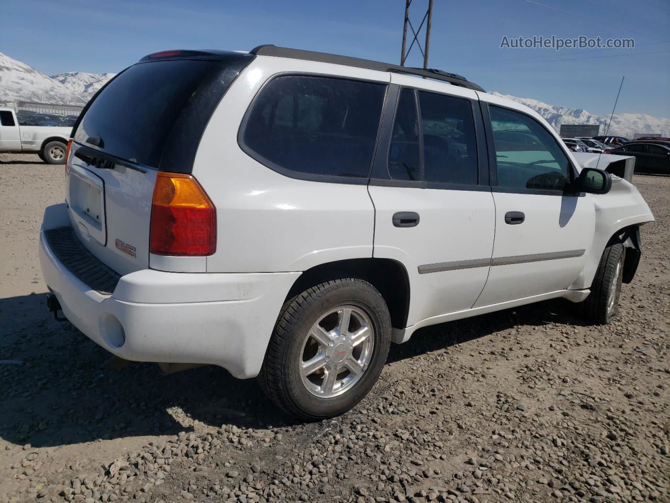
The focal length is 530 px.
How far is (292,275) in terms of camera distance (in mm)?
2533

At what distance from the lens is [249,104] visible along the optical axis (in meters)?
2.46

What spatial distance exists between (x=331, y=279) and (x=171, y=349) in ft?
2.78

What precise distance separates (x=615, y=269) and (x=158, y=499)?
402 centimetres

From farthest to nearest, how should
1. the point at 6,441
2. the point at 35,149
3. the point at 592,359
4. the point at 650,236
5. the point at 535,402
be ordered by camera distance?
the point at 35,149 → the point at 650,236 → the point at 592,359 → the point at 535,402 → the point at 6,441

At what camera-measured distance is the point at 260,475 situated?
8.10ft

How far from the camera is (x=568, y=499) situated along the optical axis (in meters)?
2.42

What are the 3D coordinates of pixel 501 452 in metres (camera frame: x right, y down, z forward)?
(0.85, 1.03, 2.73)

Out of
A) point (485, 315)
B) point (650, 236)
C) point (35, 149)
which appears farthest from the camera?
point (35, 149)

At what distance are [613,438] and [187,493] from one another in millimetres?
2248

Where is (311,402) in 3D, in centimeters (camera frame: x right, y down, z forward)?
(-12, 79, 280)

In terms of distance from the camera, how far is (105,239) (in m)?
2.69

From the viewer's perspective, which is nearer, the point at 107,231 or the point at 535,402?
the point at 107,231

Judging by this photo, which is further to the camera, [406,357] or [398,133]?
[406,357]

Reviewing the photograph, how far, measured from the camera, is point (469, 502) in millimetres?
2361

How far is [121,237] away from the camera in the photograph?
99.7 inches

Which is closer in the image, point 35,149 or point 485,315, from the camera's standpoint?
point 485,315

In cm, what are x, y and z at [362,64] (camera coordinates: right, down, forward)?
(15, -105, 299)

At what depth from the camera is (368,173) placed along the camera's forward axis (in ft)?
9.34

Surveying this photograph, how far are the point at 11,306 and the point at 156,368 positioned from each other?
1672 millimetres

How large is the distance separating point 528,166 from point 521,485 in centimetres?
223

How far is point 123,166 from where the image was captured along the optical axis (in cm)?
253

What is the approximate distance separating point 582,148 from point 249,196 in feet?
110
